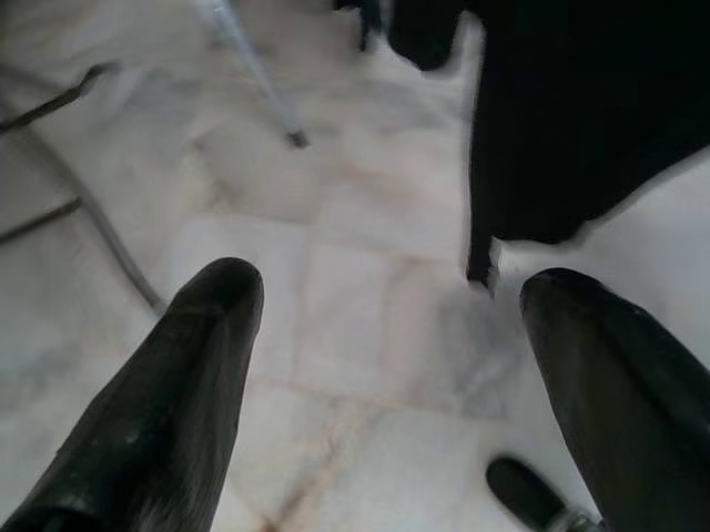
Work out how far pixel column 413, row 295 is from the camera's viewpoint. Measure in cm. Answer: Looks like 74.4cm.
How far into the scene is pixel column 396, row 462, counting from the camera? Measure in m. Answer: Looks like 0.659m.
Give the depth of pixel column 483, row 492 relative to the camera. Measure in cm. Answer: It's about 62.6cm away.
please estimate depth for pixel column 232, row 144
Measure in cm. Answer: About 88.8cm.
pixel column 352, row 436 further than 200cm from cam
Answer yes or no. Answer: No.
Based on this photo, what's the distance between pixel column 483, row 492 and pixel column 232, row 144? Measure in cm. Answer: Estimated: 74.6cm.
